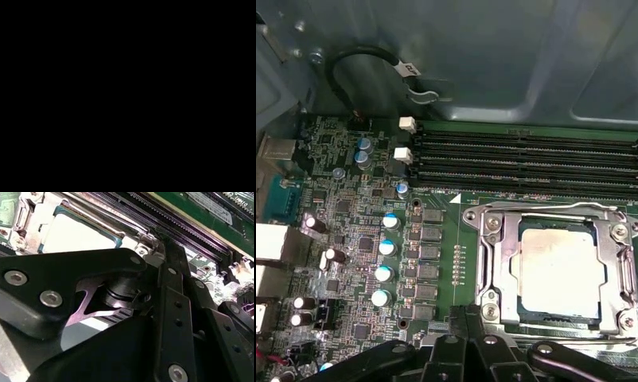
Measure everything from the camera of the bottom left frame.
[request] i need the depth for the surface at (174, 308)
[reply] 3.6 in
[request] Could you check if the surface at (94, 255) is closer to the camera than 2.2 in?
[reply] No
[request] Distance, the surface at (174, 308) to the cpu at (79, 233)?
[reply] 3.4 in
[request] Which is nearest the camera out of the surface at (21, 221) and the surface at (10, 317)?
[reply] The surface at (10, 317)
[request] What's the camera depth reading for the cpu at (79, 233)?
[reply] 6.0 in
